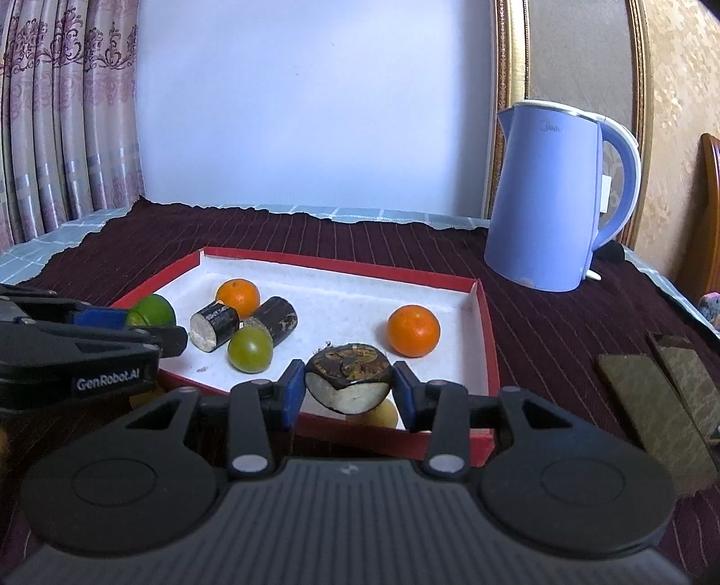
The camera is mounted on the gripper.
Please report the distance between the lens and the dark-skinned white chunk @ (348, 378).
Maybe 12.6 centimetres.
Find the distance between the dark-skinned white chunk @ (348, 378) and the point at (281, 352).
The distance is about 15.2 centimetres.
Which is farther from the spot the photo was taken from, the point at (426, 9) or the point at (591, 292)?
That's the point at (426, 9).
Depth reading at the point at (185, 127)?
About 95.2 centimetres from the camera.
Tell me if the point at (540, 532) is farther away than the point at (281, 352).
No
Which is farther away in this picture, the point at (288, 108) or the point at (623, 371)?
The point at (288, 108) is more distant.
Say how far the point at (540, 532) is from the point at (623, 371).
Straight line: 28.5 centimetres.
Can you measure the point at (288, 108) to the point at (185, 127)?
~40.3 centimetres
